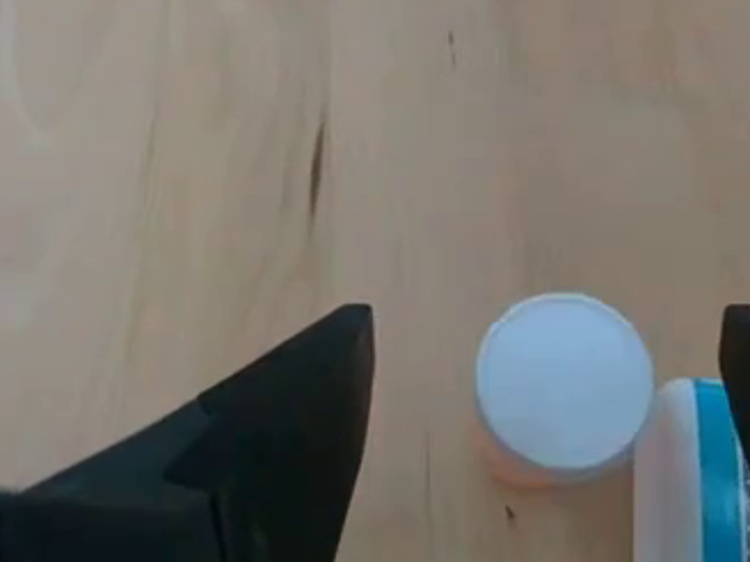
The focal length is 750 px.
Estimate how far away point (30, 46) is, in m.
0.204
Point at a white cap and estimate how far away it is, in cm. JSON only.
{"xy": [565, 368], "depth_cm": 10.7}
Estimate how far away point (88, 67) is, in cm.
20.1
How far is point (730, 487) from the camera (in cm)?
12.3
